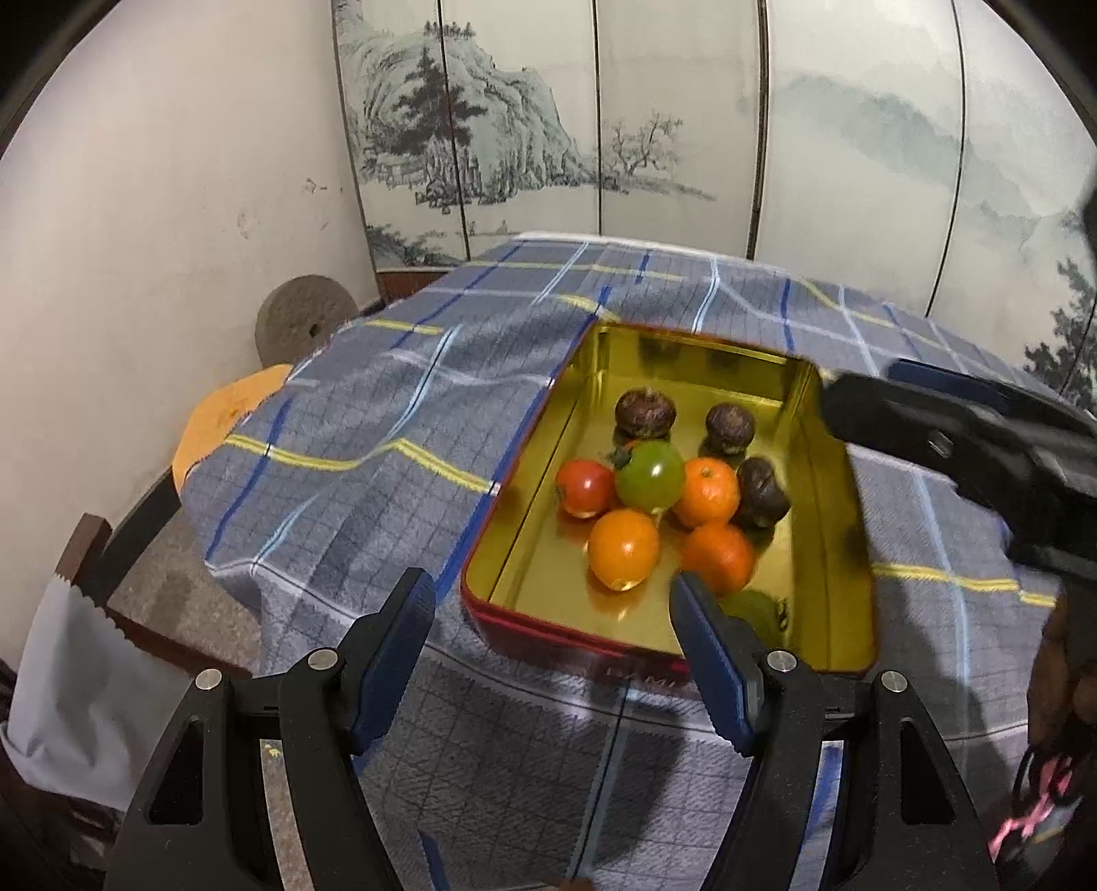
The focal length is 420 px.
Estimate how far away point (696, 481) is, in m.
0.210
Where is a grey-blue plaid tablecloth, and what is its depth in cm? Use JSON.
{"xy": [384, 412], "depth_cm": 31.6}
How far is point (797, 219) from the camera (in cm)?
71.3
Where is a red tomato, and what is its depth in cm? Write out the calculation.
Location: (585, 487)
Opposite edges: (585, 460), (585, 519)
Apparent span = 519 − 460 = 59 px
Physical span ≈ 3.1 cm
Depth = focal length × physical span ÷ apparent span = 420 × 3.1 ÷ 59 = 22.1 cm
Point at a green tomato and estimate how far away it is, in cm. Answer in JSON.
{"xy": [650, 475], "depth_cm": 19.6}
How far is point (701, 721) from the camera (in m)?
0.151
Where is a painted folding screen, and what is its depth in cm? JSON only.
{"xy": [652, 124], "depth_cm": 79.3}
